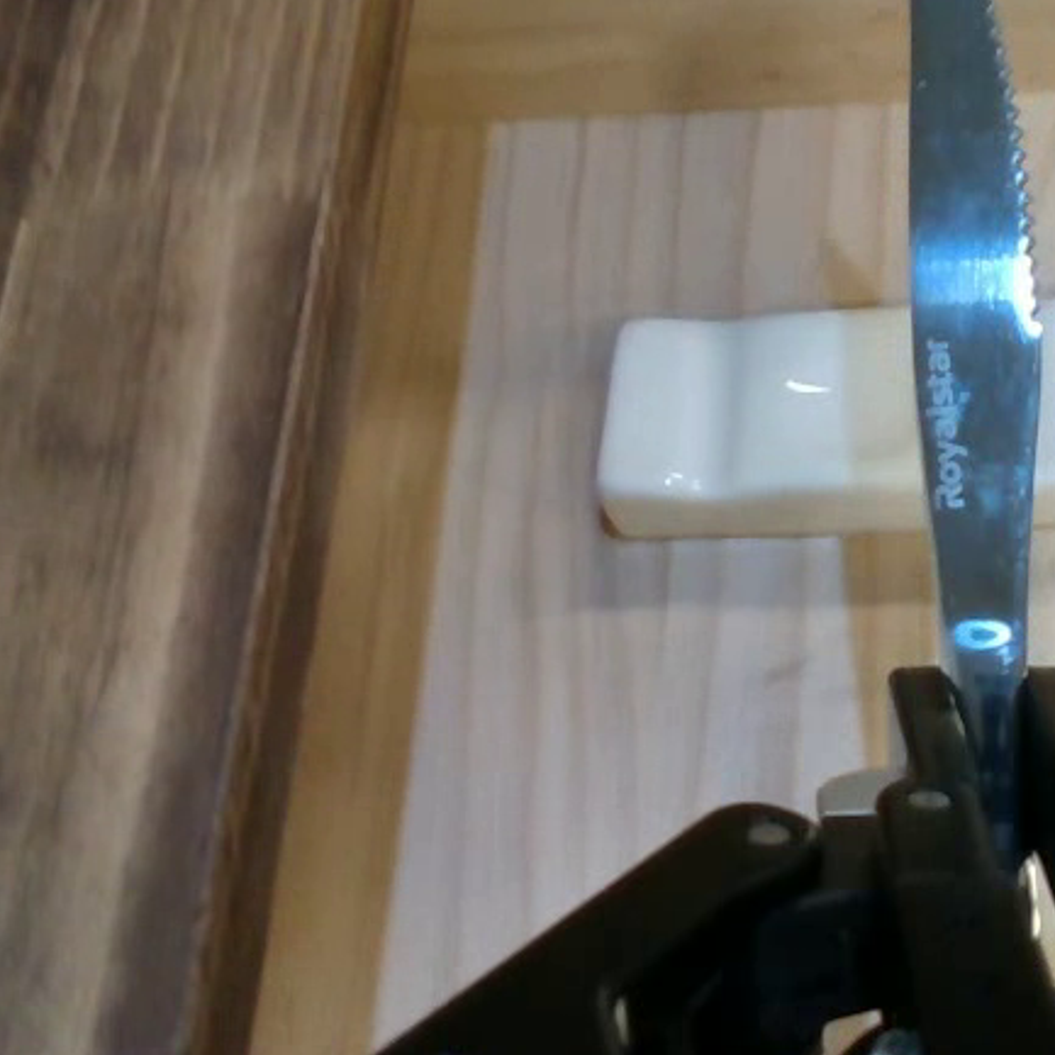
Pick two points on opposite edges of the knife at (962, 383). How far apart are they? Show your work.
True size ≈ 1.5 cm
Edge pixels: (913, 385), (1038, 381)
Apparent size = √((1038 - 913)² + (385 - 381)²) = 125 px
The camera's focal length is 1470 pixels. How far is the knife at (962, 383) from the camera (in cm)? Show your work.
Distance from the camera = focal length × true size / apparent size = 1470 × 1.5 / 125 = 17.6 cm
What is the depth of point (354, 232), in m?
0.218
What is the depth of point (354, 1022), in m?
0.282
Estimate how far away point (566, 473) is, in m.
0.312
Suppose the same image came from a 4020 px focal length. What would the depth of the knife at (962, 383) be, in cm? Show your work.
Distance from the camera = focal length × true size / apparent size = 4020 × 1.5 / 125 = 48.2 cm
